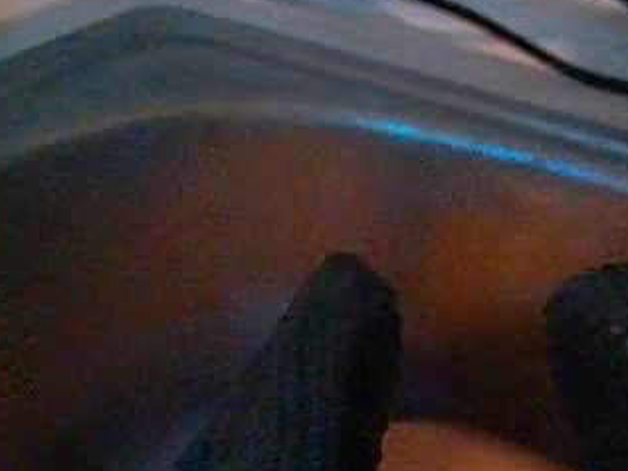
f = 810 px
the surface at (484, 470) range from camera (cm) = 32
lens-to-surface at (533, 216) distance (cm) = 28
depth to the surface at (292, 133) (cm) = 29
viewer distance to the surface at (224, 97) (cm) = 29
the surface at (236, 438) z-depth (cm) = 7
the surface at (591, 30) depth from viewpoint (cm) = 33
